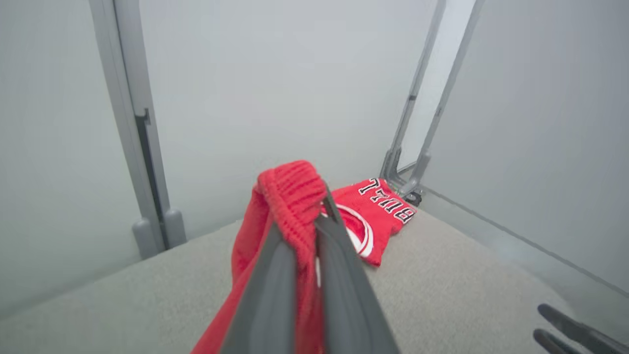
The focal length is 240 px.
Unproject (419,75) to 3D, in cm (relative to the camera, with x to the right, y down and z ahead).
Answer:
(47.4, -42.0, 106.6)

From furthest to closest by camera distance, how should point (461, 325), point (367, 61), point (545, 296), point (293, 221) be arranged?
point (367, 61)
point (545, 296)
point (461, 325)
point (293, 221)

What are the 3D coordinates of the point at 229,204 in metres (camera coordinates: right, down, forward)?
(-0.248, 0.105, 0.717)

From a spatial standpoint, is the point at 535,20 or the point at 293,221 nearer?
the point at 293,221

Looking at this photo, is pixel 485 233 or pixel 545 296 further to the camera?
pixel 485 233

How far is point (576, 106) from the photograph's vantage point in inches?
28.98

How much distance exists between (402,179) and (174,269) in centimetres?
118.2

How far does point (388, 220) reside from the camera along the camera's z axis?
0.446 m

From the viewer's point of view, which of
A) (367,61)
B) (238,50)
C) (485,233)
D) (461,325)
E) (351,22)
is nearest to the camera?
(461,325)

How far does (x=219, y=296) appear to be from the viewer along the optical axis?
0.971 feet

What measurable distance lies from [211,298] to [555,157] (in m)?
1.108

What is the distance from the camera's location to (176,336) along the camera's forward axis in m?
0.250

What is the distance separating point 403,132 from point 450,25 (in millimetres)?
482

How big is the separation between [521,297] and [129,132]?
75.0 centimetres

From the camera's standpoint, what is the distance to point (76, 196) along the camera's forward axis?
0.451 meters

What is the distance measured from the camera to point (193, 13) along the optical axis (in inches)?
17.95

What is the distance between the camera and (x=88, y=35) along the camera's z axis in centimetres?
37.2

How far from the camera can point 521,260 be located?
92.7cm

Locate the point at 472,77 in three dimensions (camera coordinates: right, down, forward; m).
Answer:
(0.637, -0.368, 0.943)

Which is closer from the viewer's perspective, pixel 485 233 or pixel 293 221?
pixel 293 221

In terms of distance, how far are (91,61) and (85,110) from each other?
85mm

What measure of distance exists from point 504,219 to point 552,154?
0.995 ft

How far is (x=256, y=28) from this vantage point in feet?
1.791
